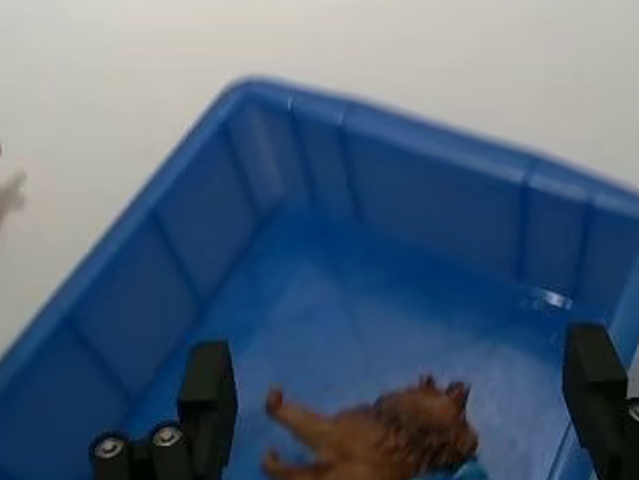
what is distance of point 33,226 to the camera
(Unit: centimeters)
39.8 cm

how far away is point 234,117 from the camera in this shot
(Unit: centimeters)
31.8 cm

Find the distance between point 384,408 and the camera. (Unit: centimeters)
28.1 cm

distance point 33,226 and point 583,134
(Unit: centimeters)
27.2 cm

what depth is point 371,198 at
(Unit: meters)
0.333 m

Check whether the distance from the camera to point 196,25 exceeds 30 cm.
Yep

